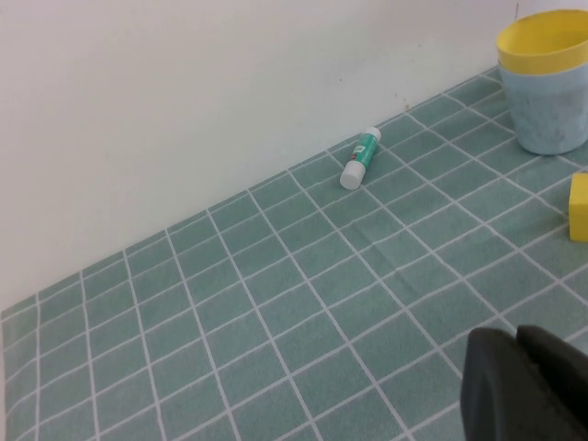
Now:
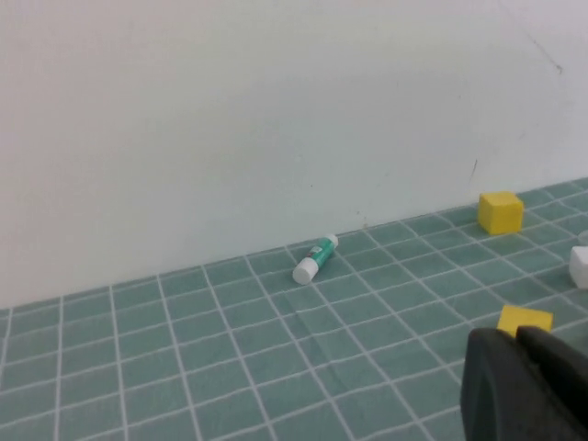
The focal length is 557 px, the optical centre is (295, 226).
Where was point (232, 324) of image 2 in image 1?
[292, 247]
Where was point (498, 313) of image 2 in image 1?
[568, 179]
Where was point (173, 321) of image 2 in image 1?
[233, 255]
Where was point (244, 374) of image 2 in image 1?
[315, 297]
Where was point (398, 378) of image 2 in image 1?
[470, 273]
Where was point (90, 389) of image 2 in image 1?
[173, 339]
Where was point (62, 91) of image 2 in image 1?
[58, 49]
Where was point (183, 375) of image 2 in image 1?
[256, 309]
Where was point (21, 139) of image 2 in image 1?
[35, 109]
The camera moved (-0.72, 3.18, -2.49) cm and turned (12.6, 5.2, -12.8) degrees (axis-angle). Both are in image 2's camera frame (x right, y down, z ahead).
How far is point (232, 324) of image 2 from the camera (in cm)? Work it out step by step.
Same point in image 1: (292, 247)
Lens distortion: small
Without the rotation = (292, 247) rotated by (-12.6, -5.2, 12.8) degrees = (222, 365)
Disparity in y = 365 - 324 = 41 px
Pixels from centre = 365 - 226 = 139 px
Depth = (focal length · move down - pixels from centre · move ahead) / disparity = (557 · 3.18 - 139 · (-2.49)) / 41 = (1771.26 - (-346.11)) / 41 = 2117.37 / 41 = 51.6 cm
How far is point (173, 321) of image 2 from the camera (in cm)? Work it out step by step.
Same point in image 1: (233, 255)
Lens distortion: small
Without the rotation = (233, 255) rotated by (-12.6, -5.2, 12.8) degrees = (159, 360)
Disparity in y = 360 - 321 = 39 px
Pixels from centre = 360 - 226 = 134 px
Depth = (focal length · move down - pixels from centre · move ahead) / disparity = (557 · 3.18 - 134 · (-2.49)) / 39 = (1771.26 - (-333.66)) / 39 = 2104.92 / 39 = 54.0 cm
